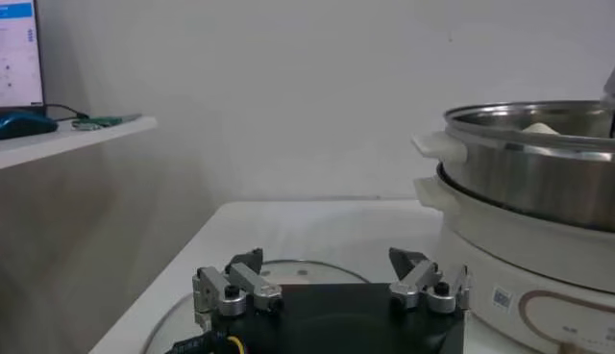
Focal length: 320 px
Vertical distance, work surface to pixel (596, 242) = 13.6 cm
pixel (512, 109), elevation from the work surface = 20.8 cm
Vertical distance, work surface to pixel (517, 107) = 21.1 cm
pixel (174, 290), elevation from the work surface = 0.0 cm
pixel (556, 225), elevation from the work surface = 14.5 cm
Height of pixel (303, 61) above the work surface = 29.7 cm
